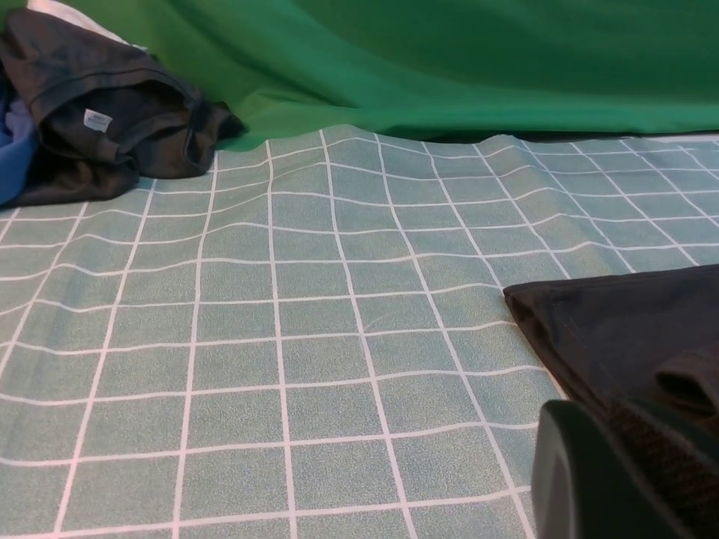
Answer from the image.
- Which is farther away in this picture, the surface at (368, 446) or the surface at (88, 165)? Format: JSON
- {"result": "surface at (88, 165)"}
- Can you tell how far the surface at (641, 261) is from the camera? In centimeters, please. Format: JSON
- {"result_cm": 45.4}
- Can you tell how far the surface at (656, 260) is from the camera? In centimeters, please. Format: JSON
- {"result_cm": 45.7}
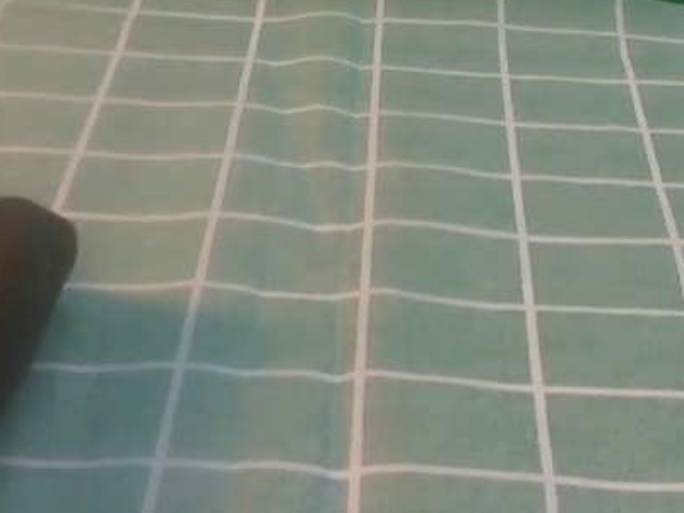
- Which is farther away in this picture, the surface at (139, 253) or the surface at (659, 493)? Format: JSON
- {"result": "surface at (139, 253)"}
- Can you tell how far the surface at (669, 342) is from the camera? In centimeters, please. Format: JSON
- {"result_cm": 44.7}
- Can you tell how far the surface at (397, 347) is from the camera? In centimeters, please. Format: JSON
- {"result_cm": 43.3}
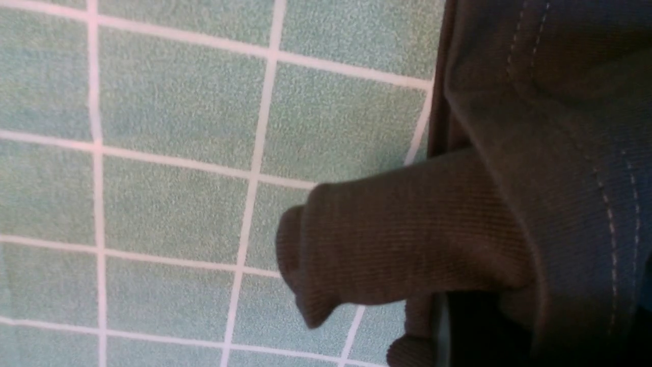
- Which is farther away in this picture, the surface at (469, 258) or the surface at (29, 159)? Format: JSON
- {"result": "surface at (29, 159)"}
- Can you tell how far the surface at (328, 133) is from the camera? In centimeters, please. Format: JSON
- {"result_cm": 14.2}
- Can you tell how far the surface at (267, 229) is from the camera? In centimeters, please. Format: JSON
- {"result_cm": 15.8}
